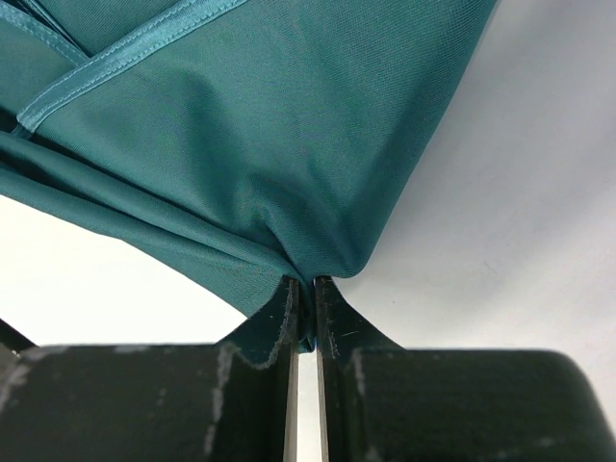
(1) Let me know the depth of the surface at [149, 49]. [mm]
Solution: Approx. 150 millimeters.
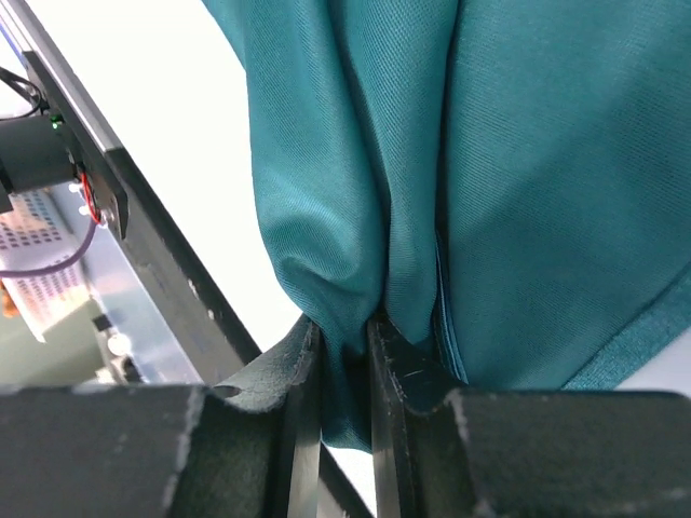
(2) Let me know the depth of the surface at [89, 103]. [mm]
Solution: Approx. 375 millimeters.
